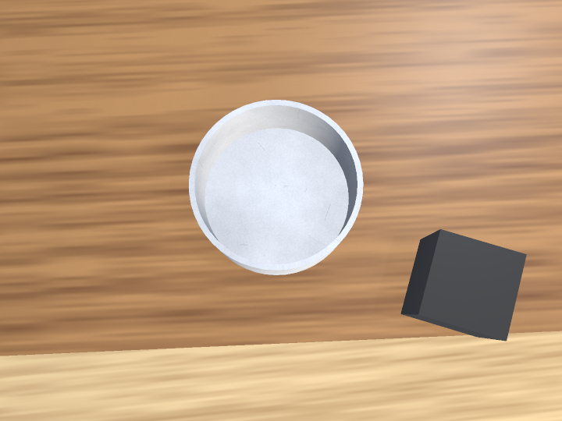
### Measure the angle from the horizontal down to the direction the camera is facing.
80 degrees

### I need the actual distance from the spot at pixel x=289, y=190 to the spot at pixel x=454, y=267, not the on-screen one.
9.9 centimeters

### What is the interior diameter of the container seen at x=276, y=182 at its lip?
8.1 centimeters

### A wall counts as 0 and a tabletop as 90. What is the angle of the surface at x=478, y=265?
90 degrees

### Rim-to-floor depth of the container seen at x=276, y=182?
3.8 centimeters

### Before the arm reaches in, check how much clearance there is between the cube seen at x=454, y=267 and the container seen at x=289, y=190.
4.1 centimeters

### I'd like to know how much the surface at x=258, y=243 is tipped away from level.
0 degrees

